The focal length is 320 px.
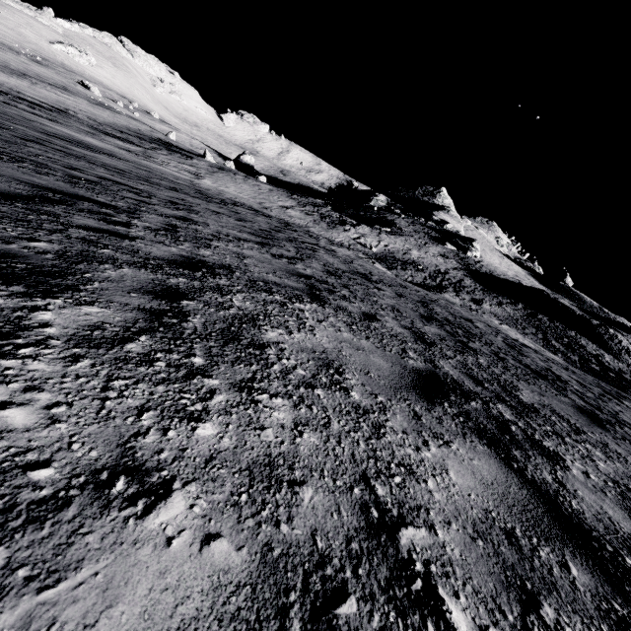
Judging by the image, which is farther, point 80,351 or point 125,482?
point 80,351

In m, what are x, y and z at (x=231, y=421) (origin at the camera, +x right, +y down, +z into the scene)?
(-0.37, 0.47, 1.39)

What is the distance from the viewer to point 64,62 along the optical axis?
2879 inches

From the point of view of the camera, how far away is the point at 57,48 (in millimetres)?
77750

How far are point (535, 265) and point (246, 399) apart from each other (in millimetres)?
92590

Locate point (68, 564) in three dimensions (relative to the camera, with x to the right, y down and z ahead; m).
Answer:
(-0.54, 0.55, 0.70)

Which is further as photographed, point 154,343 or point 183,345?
point 183,345

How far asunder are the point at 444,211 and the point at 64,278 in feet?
244

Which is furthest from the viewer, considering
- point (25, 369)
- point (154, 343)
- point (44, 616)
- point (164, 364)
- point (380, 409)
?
point (380, 409)

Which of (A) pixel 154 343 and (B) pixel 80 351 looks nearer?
(B) pixel 80 351

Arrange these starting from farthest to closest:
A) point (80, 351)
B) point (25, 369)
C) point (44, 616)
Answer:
point (80, 351) > point (25, 369) > point (44, 616)

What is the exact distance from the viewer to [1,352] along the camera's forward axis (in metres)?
1.16

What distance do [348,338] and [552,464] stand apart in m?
2.19

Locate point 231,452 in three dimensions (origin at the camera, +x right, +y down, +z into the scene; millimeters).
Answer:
(-326, 529, 1222)

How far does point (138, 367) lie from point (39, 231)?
7.37 feet

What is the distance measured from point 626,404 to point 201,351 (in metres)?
12.4

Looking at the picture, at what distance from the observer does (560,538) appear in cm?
174

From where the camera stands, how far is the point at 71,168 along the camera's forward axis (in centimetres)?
750

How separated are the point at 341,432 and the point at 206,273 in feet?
8.85

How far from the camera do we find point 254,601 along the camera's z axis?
79 centimetres

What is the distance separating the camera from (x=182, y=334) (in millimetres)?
1931

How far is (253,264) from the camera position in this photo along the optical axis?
19.1ft

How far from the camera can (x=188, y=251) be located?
4676 millimetres
